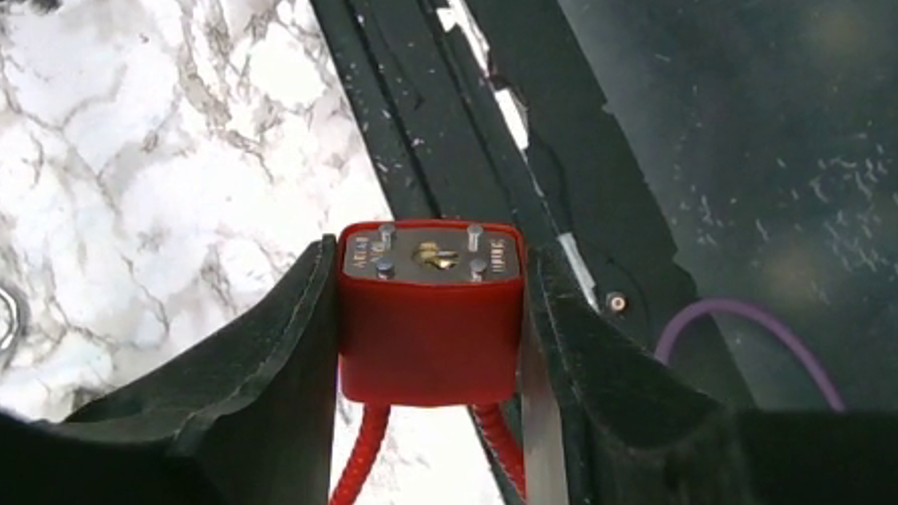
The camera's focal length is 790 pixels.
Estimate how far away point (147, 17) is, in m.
0.504
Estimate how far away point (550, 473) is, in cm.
9.4
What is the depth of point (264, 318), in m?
0.104
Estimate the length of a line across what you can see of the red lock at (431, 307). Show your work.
True span ~ 3.4 cm
Edges: (431, 220), (431, 405)
Span in the image = 405 - 220 = 185 px
